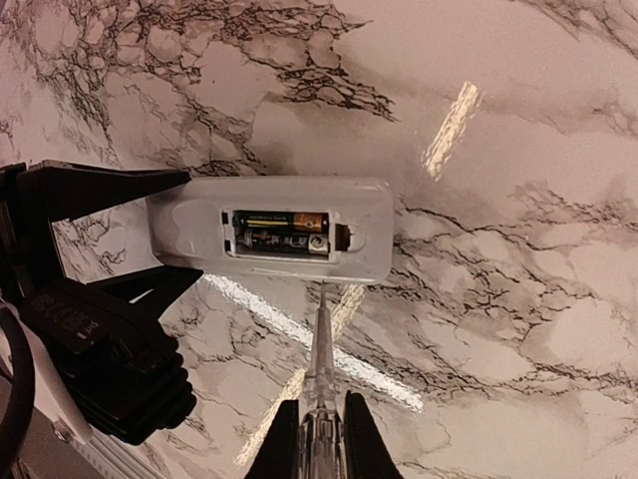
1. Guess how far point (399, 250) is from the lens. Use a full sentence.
From the viewpoint of this photo, point (399, 250) is 177 millimetres away.
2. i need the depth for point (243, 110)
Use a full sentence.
Seen from the camera, point (243, 110) lies at a depth of 189 millimetres.
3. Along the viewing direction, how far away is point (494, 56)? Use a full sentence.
The range from the camera to point (494, 56) is 145 millimetres.
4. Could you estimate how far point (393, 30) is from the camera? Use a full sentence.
Point (393, 30) is at a depth of 158 millimetres.
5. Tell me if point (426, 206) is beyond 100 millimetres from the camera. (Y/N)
Y
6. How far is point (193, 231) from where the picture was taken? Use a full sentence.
From the lens, point (193, 231) is about 167 millimetres away.
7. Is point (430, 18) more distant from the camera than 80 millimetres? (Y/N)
Y
